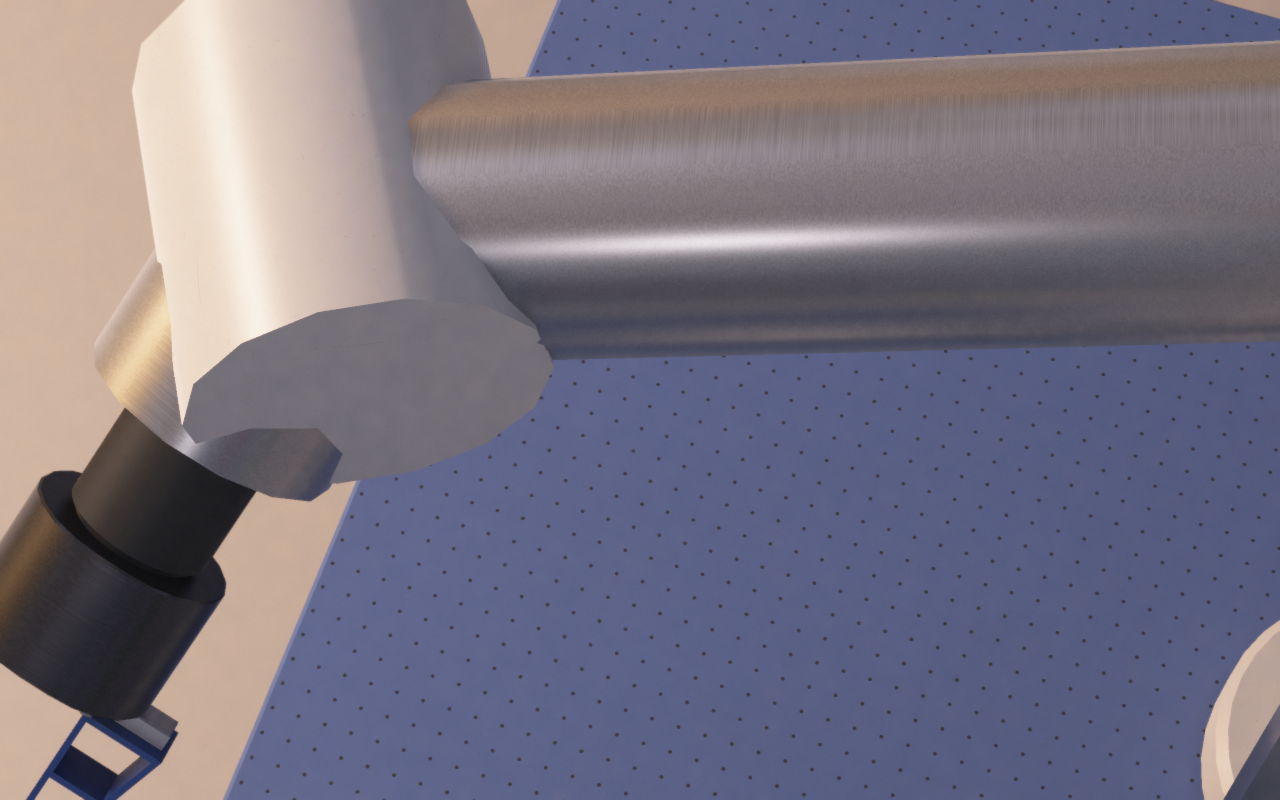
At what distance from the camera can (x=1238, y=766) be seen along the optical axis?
110.9 centimetres

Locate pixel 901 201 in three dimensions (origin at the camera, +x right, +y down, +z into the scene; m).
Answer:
(0.069, -0.052, 0.778)

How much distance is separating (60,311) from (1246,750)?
118.2cm

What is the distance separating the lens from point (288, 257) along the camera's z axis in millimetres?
793

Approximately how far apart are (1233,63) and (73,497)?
0.36 metres

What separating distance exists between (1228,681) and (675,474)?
0.770 ft

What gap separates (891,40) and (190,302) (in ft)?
1.83

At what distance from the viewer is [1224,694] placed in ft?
3.70

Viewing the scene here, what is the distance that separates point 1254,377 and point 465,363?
505mm

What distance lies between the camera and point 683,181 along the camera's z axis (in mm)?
792

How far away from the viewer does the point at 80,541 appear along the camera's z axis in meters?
0.86

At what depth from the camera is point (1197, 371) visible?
1228mm

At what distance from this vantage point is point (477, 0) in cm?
222.4

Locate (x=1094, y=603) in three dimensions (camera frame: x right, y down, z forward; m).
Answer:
(0.181, 0.081, 1.177)

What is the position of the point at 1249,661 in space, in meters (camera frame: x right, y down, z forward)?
(0.233, 0.100, 1.130)

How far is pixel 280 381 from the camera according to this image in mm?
812

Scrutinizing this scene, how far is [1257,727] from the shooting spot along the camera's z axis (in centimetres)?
111.7

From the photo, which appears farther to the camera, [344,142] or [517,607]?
[517,607]

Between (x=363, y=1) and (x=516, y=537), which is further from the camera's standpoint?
(x=516, y=537)

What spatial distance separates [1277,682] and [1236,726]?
2.5cm
